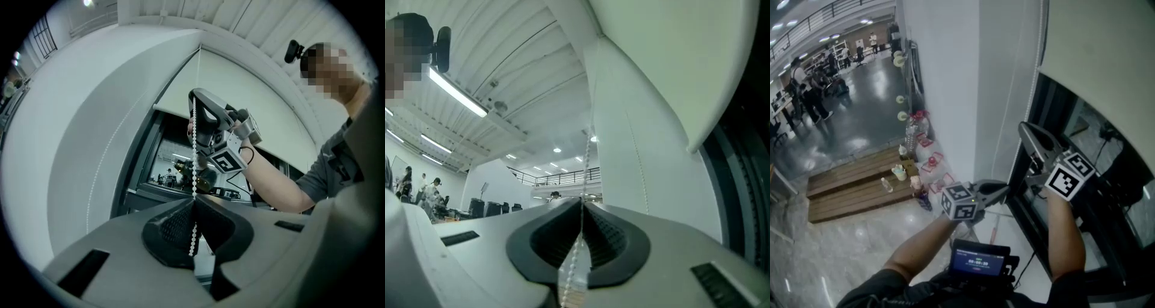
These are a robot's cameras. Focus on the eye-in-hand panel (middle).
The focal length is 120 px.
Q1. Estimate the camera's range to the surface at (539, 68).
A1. 111 cm

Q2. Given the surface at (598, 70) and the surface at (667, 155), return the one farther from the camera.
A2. the surface at (598, 70)

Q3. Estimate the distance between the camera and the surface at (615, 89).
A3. 36 cm

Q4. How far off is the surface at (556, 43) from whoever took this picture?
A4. 86 cm

